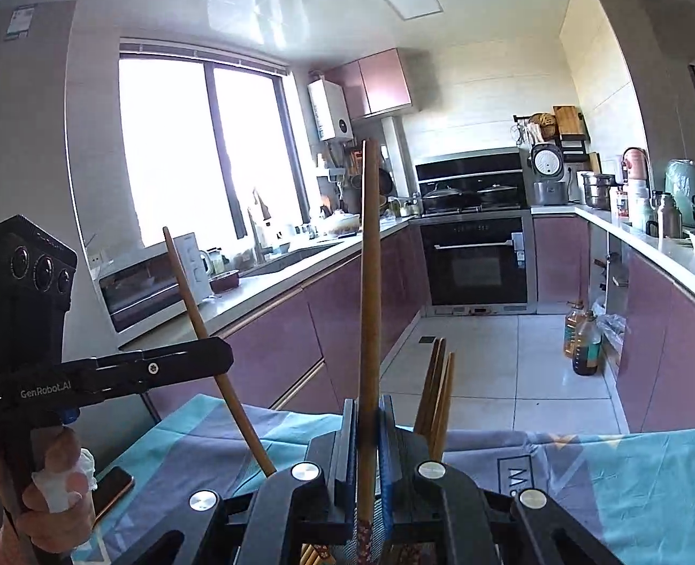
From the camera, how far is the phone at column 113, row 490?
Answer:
335 millimeters
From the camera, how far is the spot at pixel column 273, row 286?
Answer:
1119 millimeters
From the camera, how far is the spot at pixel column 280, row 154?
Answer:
2368 millimeters
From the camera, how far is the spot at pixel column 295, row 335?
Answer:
1202 millimeters
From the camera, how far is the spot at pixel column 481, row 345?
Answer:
1973 millimeters
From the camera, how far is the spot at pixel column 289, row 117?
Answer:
2367 millimeters
